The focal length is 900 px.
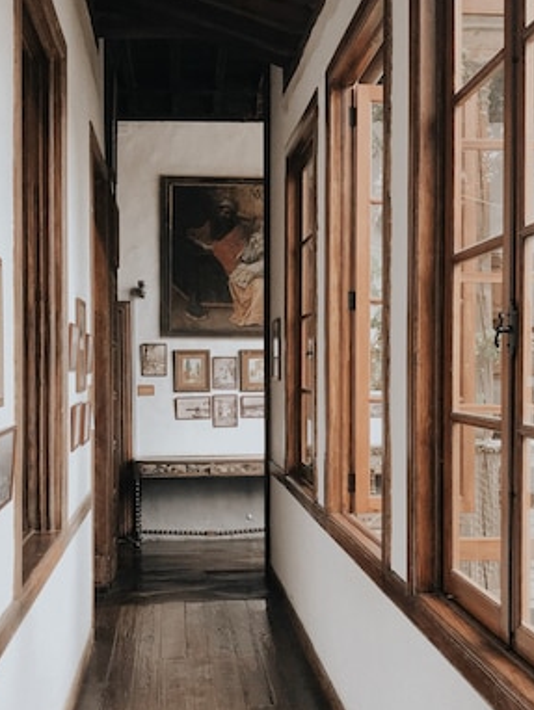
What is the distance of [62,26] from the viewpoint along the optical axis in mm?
3575

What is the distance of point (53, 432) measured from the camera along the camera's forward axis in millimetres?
3342

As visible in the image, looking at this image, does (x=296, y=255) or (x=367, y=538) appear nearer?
(x=367, y=538)

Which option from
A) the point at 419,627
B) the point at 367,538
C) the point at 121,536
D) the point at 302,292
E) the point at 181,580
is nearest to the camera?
the point at 419,627

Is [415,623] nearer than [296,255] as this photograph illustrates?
Yes

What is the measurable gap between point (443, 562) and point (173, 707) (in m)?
1.84

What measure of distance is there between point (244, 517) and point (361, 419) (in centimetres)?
438

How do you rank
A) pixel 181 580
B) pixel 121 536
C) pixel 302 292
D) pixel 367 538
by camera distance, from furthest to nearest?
pixel 121 536
pixel 181 580
pixel 302 292
pixel 367 538

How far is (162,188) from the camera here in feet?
25.6

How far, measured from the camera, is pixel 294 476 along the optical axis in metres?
5.16

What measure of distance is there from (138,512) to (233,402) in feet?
4.07

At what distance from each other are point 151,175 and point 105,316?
2441mm

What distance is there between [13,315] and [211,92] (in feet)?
17.7

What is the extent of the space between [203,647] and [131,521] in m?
3.23

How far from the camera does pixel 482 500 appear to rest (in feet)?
7.01

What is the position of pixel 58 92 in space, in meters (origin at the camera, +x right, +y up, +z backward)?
(-0.81, 1.02, -3.54)

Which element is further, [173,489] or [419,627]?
[173,489]

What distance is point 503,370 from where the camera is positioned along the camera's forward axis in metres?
1.91

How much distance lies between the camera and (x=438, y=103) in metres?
2.41

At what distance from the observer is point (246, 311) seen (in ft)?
25.7

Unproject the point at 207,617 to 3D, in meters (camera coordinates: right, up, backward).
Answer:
(-0.34, -1.50, -5.07)

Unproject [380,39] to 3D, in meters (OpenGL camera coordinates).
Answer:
(0.42, 1.18, -3.43)

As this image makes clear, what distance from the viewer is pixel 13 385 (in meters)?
2.42
